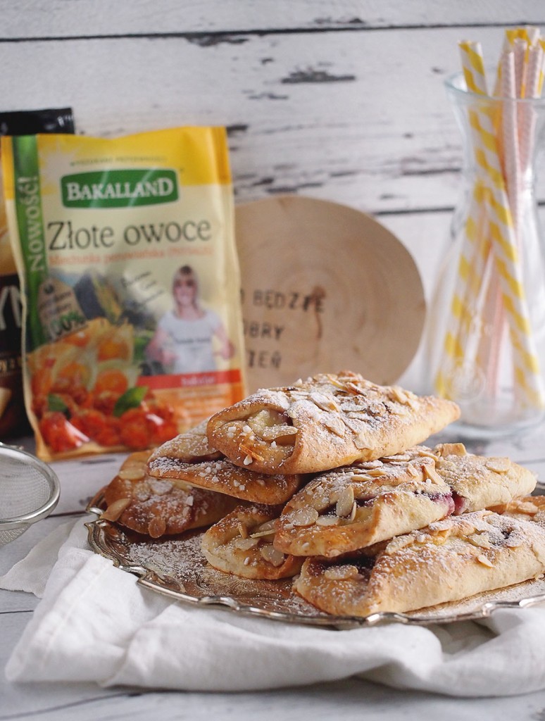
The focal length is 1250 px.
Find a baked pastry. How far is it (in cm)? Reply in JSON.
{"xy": [393, 498], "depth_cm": 54.5}
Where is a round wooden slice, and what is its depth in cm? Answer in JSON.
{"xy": [324, 292], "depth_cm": 77.9}
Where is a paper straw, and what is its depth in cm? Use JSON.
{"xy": [512, 186], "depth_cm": 70.8}
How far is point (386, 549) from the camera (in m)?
0.54
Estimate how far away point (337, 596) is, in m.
0.53
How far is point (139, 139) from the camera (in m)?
0.72
